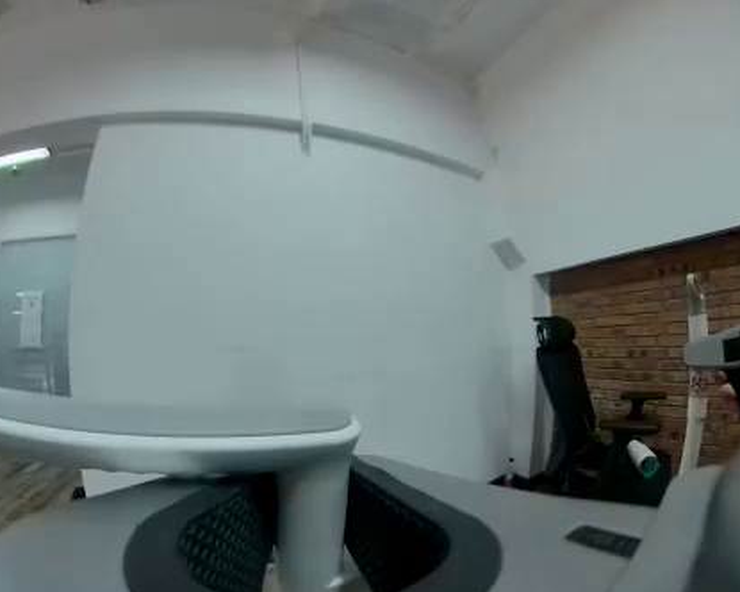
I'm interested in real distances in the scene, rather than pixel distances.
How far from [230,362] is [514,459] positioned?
1.846 metres

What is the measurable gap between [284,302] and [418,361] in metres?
0.723

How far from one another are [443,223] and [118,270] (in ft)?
5.363

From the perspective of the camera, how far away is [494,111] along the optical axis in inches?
72.11

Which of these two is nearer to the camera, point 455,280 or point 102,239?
point 102,239

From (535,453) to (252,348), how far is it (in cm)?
184.7

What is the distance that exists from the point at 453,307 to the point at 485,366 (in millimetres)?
426

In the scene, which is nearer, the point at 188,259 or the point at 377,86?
the point at 188,259

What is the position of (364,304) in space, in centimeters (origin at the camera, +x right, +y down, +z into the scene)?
(-2.3, 3.6, 125.1)

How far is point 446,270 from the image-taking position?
5.042 ft

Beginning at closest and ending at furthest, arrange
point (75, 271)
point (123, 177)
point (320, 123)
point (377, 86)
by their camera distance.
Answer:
point (75, 271) → point (123, 177) → point (320, 123) → point (377, 86)

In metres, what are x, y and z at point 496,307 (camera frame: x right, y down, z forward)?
(0.803, 0.062, 1.707)

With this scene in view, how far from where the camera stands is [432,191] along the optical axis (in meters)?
1.594

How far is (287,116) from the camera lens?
3.794 ft

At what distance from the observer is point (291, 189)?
116.6 centimetres

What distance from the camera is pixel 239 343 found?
956 millimetres

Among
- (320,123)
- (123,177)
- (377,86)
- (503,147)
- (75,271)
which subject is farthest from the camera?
(503,147)

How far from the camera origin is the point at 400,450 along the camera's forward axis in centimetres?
122.4

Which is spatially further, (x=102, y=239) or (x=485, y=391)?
(x=485, y=391)

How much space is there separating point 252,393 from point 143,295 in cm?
58.8

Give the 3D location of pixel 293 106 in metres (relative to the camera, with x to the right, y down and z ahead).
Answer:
(-0.333, -0.964, 1.184)

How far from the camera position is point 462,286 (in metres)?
1.580

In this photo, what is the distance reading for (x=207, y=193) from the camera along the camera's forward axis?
0.978 m
